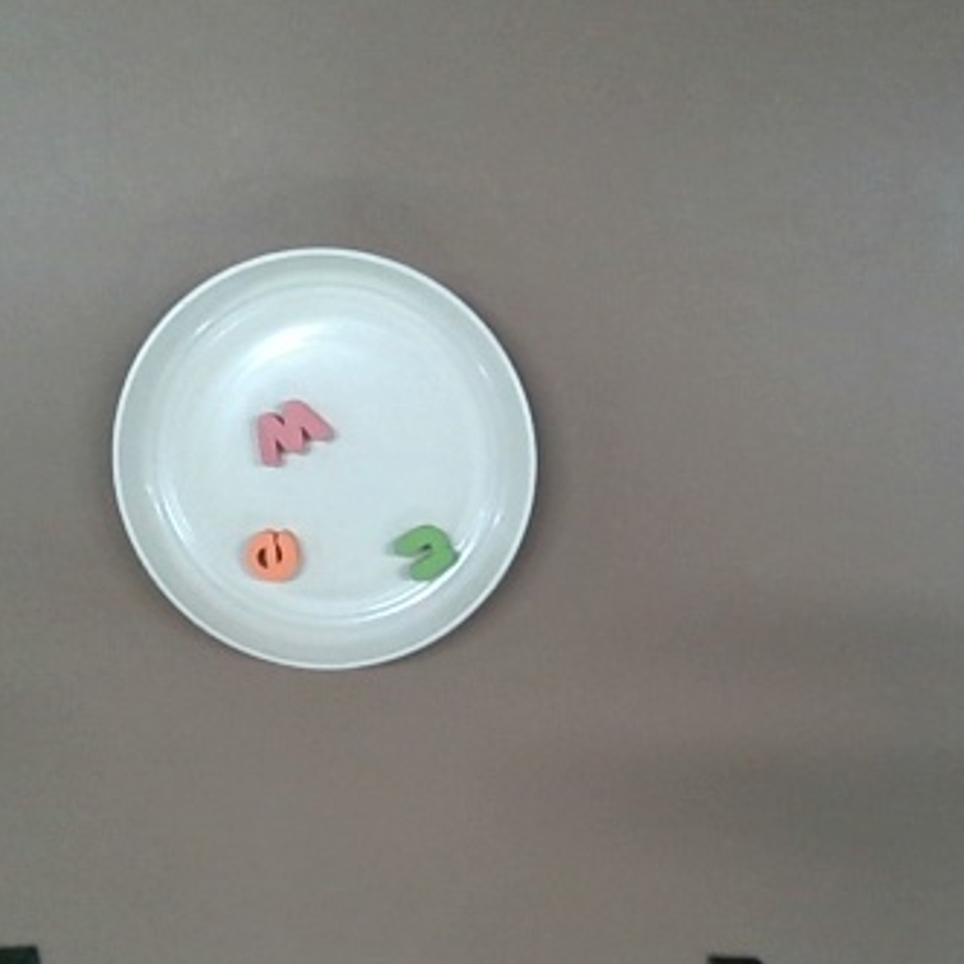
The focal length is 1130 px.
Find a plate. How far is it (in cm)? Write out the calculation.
Location: (317, 399)
Endpoints: (114, 458), (535, 458)
Span in pixels = 535 − 114 = 421 px
True span ≈ 19.8 cm
Depth = focal length × true span / span in pixels = 1130 × 19.8 / 421 = 53.1 cm
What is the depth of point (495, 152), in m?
0.53
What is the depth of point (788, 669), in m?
0.57
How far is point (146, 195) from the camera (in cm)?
52.9
